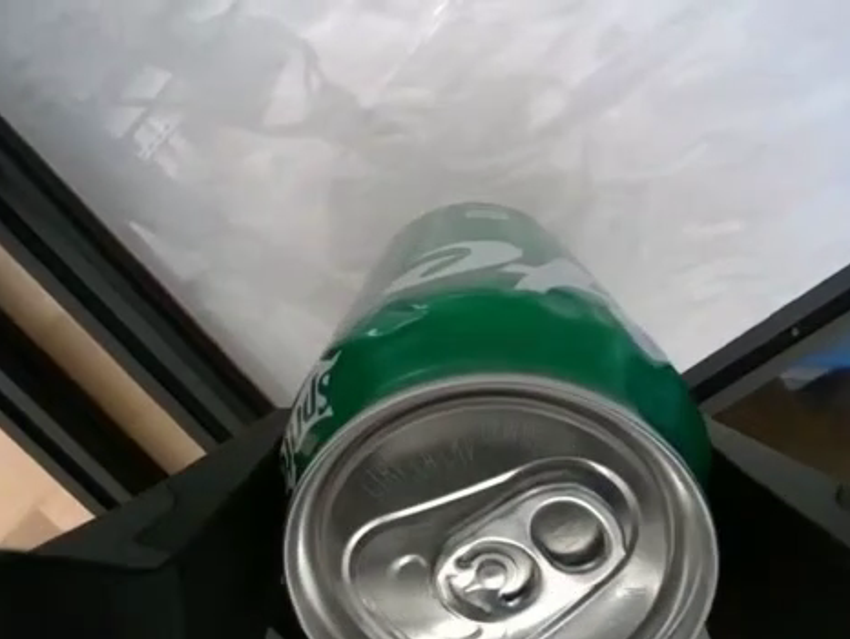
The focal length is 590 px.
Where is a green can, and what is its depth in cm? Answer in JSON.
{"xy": [502, 367], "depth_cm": 7.5}
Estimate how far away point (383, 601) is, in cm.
8.2
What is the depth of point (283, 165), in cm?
19.0
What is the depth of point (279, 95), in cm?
18.3
